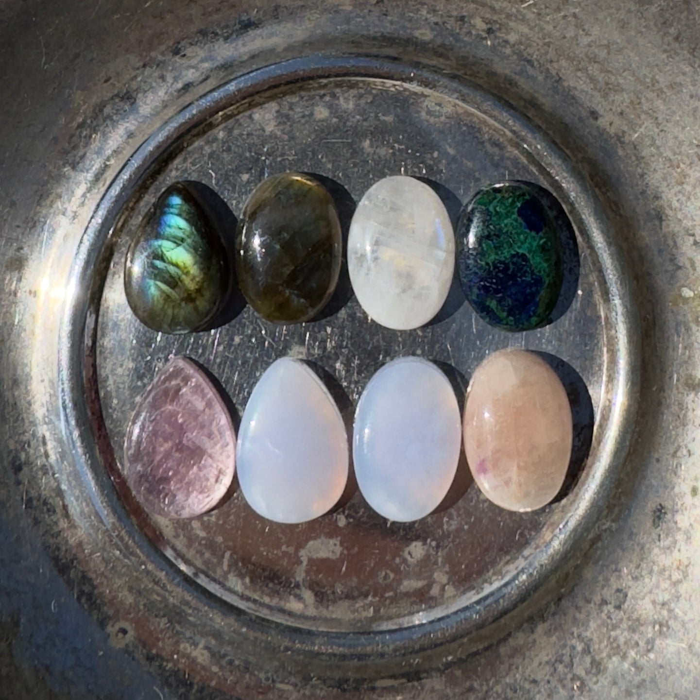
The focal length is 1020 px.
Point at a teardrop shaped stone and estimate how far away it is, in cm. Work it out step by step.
Position in the image: (292, 446)
Edge pixels: (289, 358), (293, 521)
Apparent span = √((293 − 289)² + (521 − 358)²) = 163 px
Real span ≈ 1.8 cm
Distance from the camera = focal length × real span ÷ apparent span = 1020 × 1.8 ÷ 163 = 11.3 cm
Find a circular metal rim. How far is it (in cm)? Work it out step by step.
Position in the image: (617, 324)
Edge pixels: (112, 181), (604, 501)
Apparent span = √((604 − 112)² + (501 − 181)²) = 587 px
Real span ≈ 6.6 cm
Distance from the camera = focal length × real span ÷ apparent span = 1020 × 6.6 ÷ 587 = 11.5 cm
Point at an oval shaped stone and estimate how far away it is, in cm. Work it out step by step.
Position in the image: (406, 439)
Edge pixels: (400, 520), (412, 357)
Apparent span = √((412 − 400)² + (520 − 357)²) = 163 px
Real span ≈ 1.8 cm
Distance from the camera = focal length × real span ÷ apparent span = 1020 × 1.8 ÷ 163 = 11.3 cm
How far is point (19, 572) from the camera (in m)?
0.12
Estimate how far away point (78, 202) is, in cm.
11.8
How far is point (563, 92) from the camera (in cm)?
11.6
